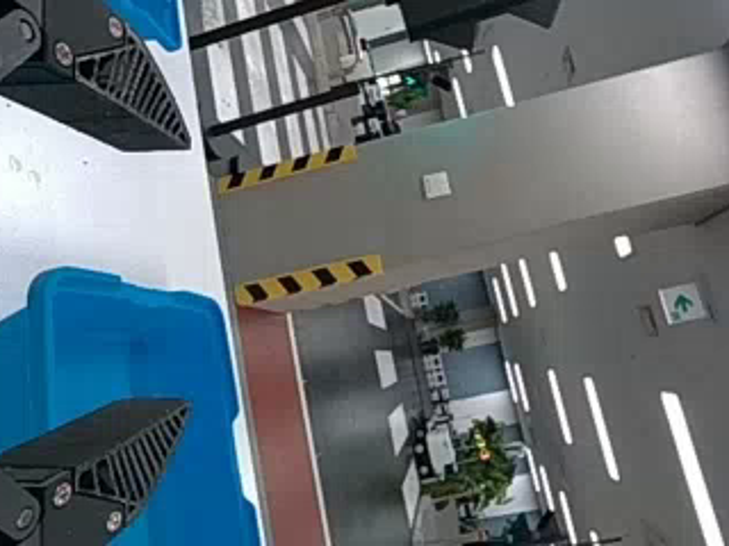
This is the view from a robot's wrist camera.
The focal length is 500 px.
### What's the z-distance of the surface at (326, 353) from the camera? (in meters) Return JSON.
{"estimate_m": 4.350}

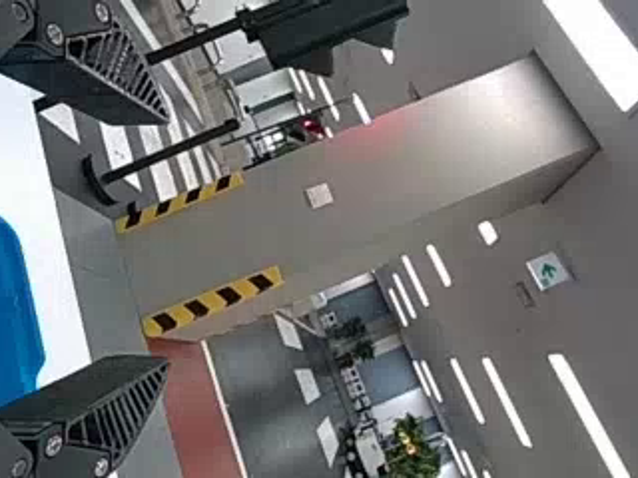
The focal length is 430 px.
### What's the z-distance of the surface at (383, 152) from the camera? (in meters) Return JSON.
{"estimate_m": 2.479}

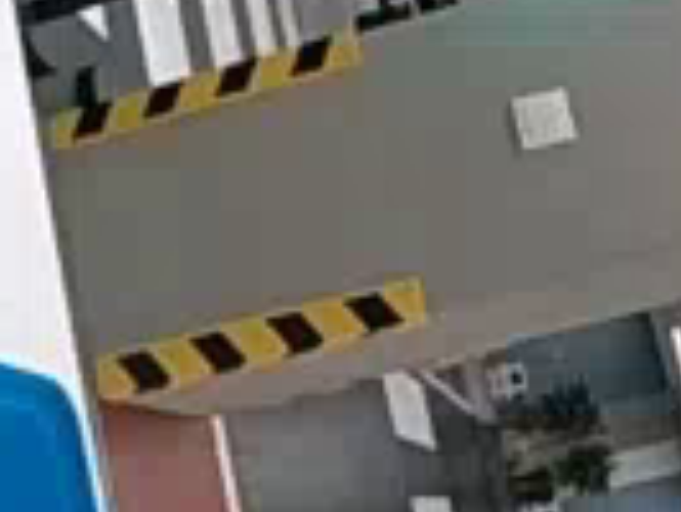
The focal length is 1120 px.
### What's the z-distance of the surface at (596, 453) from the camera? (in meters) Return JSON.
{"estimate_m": 9.249}

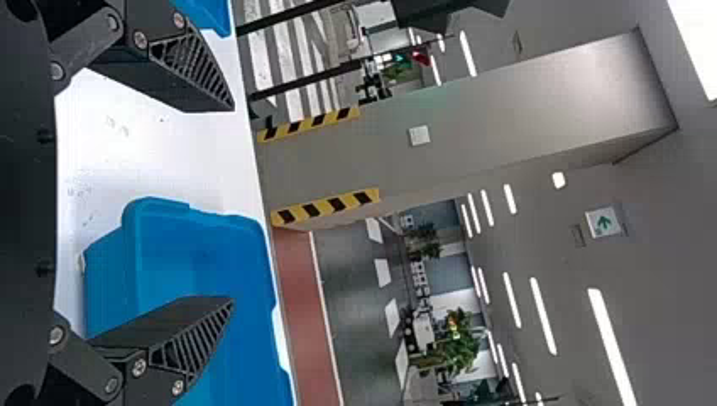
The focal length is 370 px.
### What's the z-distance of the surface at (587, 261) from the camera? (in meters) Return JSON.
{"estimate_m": 3.980}

